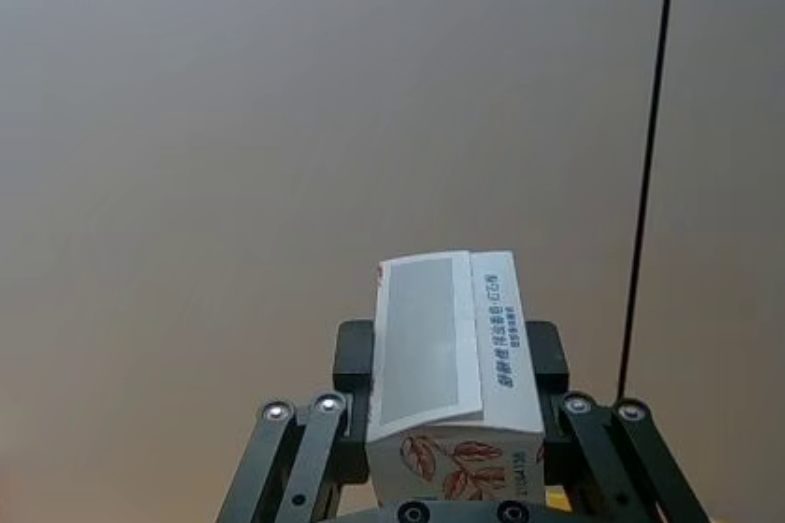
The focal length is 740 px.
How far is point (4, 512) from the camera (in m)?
0.50
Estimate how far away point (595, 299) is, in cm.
43.3
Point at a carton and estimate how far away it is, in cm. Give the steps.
Location: (456, 430)
Edges: (372, 376), (533, 376)
Span in pixels = 533 - 372 = 161 px
Real span ≈ 3.3 cm
Depth = focal length * real span / span in pixels = 740 * 3.3 / 161 = 15.2 cm
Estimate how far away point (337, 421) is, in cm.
14.6
